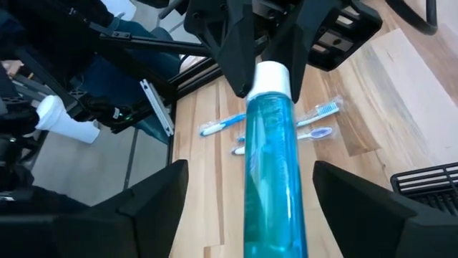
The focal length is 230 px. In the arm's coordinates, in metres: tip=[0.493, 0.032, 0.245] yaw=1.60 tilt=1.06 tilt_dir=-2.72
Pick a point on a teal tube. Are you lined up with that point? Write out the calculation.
Teal tube: pixel (270, 172)
Going straight down, the gripper lands at: (355, 237)
Error right in the picture ≈ 0.016 m, ignoring height (the point only appears left of the landing spot because of the viewpoint)
Error up in the picture ≈ -0.010 m, ignoring height (the point only appears above the landing spot because of the viewpoint)
Picture right, in the arm's axes = (cos(yaw), sin(yaw)) = (cos(1.60), sin(1.60)) = (-0.029, 1.000)
Picture up, in the arm's axes = (-sin(yaw), cos(yaw)) = (-1.000, -0.029)
Move = error right * picture right + error up * picture up = 0.016 * (-0.029, 1.000) + (-0.010) * (-1.000, -0.029) = (0.010, 0.016) m
New position = tip + move = (0.493, 0.032) + (0.010, 0.016) = (0.503, 0.048) m
Distance to move = sqrt(0.010^2 + 0.016^2) = 0.019 m
Lined up (within 0.02 m)? 0.019 < 0.02, so yes
